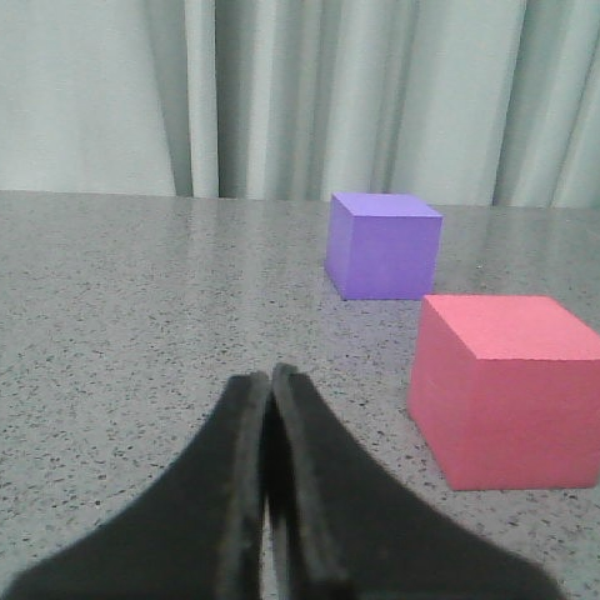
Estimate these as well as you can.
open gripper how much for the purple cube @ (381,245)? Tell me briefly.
The purple cube @ (381,245): about 80 mm.
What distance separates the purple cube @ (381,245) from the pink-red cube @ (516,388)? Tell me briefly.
About 185 mm apart.
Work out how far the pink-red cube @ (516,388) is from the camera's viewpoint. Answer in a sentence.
It's roughly 227 mm from the lens.
